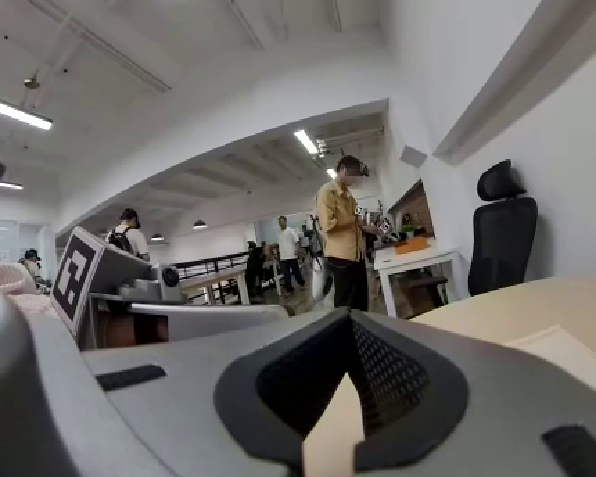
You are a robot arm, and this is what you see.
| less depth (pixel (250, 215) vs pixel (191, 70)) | pixel (191, 70) |
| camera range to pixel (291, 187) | 5.53 meters |
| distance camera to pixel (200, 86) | 2.34 meters |
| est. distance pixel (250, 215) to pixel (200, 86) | 3.84 meters |
